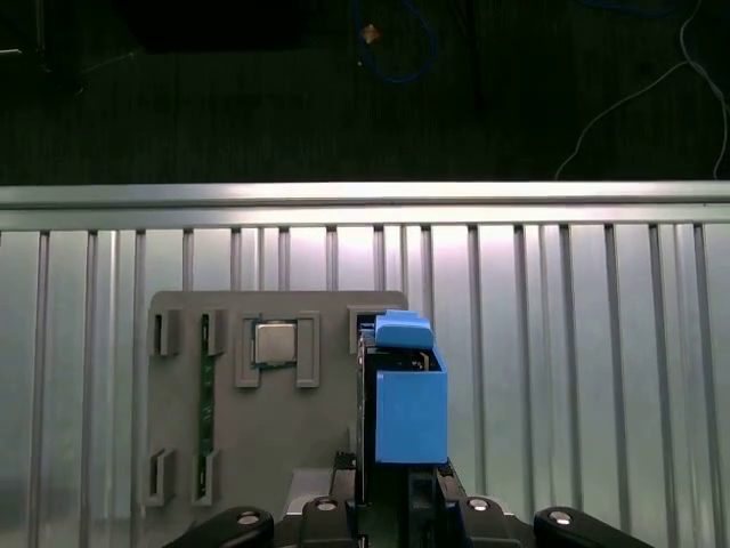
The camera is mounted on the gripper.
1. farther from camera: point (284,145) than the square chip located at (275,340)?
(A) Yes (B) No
(A) Yes
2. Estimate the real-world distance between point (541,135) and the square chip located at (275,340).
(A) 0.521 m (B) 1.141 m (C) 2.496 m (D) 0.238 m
(B) 1.141 m
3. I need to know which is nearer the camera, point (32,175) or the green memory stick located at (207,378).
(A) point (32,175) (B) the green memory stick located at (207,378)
(B) the green memory stick located at (207,378)
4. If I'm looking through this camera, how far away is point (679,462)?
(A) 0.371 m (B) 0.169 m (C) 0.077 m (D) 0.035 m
(A) 0.371 m
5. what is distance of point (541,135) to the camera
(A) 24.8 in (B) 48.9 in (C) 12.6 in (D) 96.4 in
(B) 48.9 in
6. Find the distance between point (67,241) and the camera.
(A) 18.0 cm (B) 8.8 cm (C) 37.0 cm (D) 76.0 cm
(C) 37.0 cm
